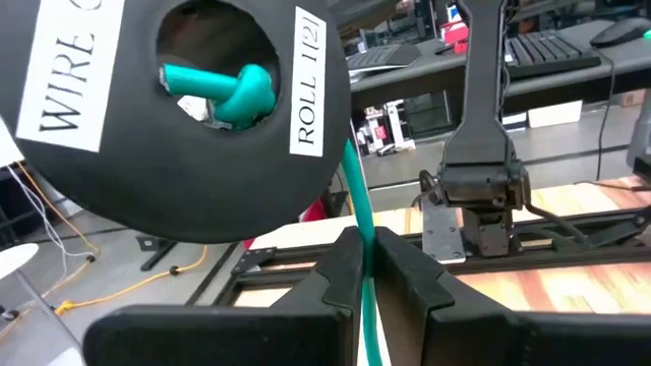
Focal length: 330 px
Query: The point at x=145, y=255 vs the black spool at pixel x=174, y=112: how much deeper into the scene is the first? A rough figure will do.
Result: 254cm behind.
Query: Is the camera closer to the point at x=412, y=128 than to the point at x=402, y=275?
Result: Nope
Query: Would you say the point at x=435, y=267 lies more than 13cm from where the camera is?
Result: Nope
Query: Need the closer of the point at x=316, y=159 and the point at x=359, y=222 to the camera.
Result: Pretty sure it's the point at x=316, y=159.
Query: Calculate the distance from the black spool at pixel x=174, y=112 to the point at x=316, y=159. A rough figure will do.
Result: Approximately 3cm.
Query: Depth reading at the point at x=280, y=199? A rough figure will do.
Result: The depth is 7cm.
